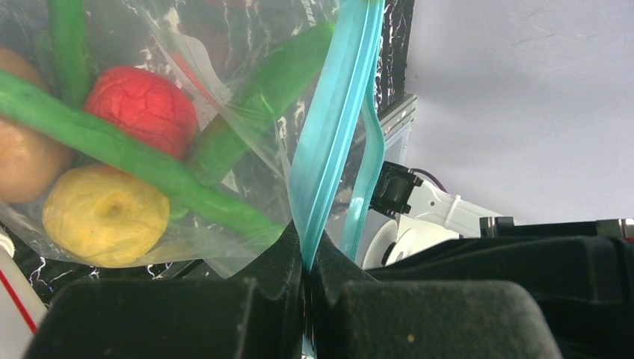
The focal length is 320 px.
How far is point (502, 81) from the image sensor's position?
62.9 cm

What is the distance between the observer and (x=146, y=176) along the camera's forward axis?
210mm

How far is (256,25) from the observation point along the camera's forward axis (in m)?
0.318

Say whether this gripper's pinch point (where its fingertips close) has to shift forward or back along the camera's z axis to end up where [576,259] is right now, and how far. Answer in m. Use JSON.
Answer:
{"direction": "back", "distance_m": 0.039}

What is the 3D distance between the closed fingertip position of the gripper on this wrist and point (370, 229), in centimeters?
75.2

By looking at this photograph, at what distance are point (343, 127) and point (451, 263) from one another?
0.090 meters

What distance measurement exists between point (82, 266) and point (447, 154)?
2.475ft

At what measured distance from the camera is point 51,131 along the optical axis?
18.5 centimetres

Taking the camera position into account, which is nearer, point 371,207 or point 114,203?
point 114,203

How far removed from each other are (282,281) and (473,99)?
2.389 ft

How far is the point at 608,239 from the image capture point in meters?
0.111

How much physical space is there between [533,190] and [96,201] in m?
0.803

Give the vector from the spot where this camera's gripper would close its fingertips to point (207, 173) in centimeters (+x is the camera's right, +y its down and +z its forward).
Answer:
(-7.0, -2.4, 7.4)

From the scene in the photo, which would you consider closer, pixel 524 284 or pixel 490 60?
pixel 524 284

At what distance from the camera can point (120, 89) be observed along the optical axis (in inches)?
7.79

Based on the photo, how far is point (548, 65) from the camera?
1.870ft

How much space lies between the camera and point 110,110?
196 millimetres

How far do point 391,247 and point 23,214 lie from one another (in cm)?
84.8

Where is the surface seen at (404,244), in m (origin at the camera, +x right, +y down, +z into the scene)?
(0.273, 0.181, 0.951)

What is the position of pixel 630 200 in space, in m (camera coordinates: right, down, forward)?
(0.601, 0.033, 0.601)

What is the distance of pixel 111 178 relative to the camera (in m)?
0.206

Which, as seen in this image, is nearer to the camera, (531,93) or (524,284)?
(524,284)

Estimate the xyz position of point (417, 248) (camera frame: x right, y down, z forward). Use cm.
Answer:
(32.6, 20.2, 99.0)

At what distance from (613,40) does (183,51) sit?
0.638 metres

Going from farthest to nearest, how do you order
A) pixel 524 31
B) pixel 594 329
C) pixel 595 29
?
pixel 524 31 > pixel 595 29 > pixel 594 329

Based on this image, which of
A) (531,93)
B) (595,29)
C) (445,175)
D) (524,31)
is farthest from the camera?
(445,175)

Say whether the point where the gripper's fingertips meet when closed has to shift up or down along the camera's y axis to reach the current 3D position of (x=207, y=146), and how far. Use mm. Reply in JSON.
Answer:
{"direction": "up", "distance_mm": 43}
